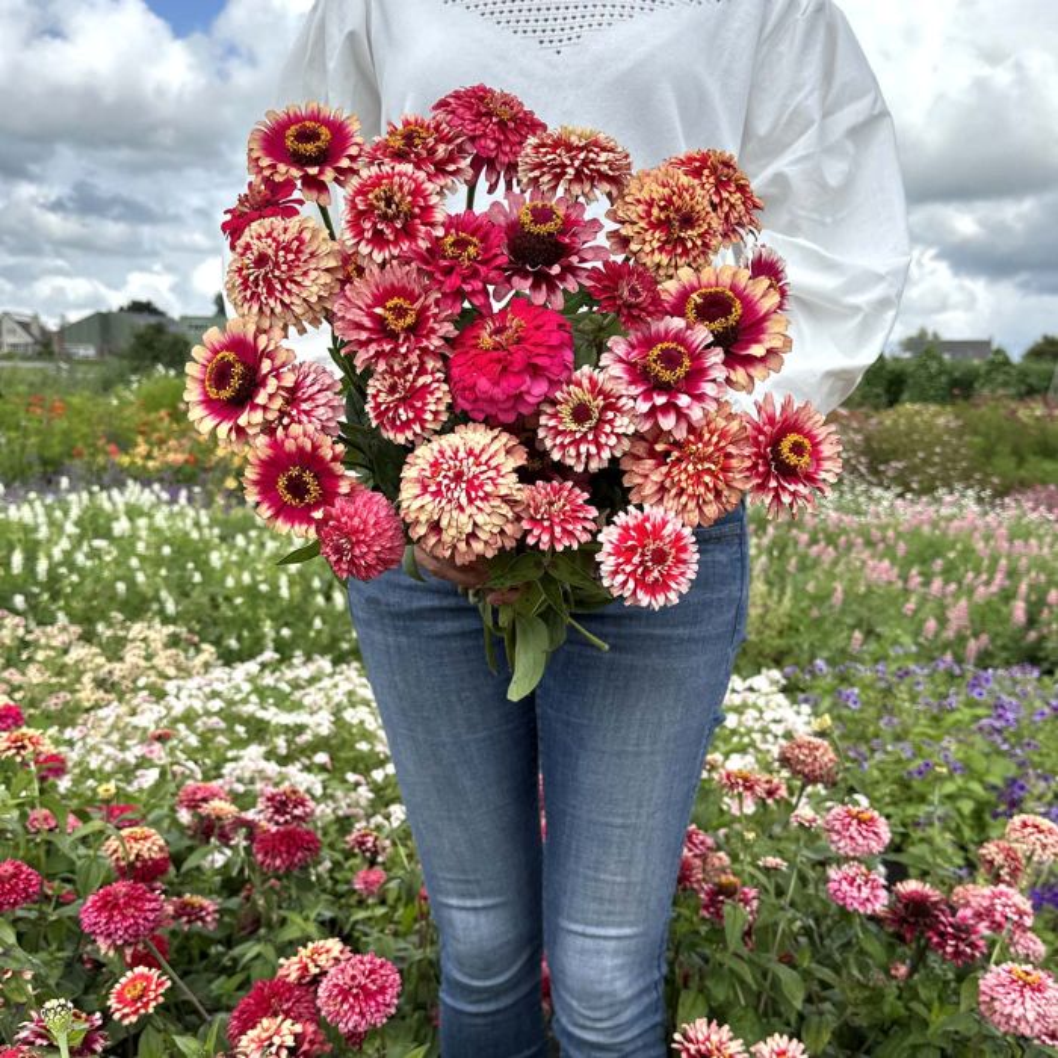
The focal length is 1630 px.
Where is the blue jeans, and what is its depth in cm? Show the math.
Pixel: (590, 801)
Endpoints: (535, 1055), (581, 615)
Span in the image = sqrt((581 - 535)^2 + (1055 - 615)^2) = 442 px
Physical span: about 42.7 cm
Distance = focal length * physical span / span in the image = 1630 * 42.7 / 442 = 157.5 cm
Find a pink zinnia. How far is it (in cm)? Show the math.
Pixel: (510, 361)
Endpoints: (455, 405), (564, 318)
Span in the image = sqrt((564 - 455)^2 + (405 - 318)^2) = 139 px
Physical span: about 9.8 cm
Distance = focal length * physical span / span in the image = 1630 * 9.8 / 139 = 114.9 cm
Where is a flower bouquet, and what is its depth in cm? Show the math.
Pixel: (502, 361)
Endpoints: (230, 262), (833, 475)
Span in the image = sqrt((833 - 230)^2 + (475 - 262)^2) = 640 px
Physical span: about 46.2 cm
Distance = focal length * physical span / span in the image = 1630 * 46.2 / 640 = 117.7 cm
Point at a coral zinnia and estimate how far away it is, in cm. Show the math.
Pixel: (464, 493)
Endpoints: (445, 556), (484, 426)
Span in the image = sqrt((484 - 445)^2 + (556 - 426)^2) = 136 px
Physical span: about 9.4 cm
Distance = focal length * physical span / span in the image = 1630 * 9.4 / 136 = 112.7 cm
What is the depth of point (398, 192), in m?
1.185
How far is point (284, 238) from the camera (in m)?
1.180
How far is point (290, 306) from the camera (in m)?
1.191
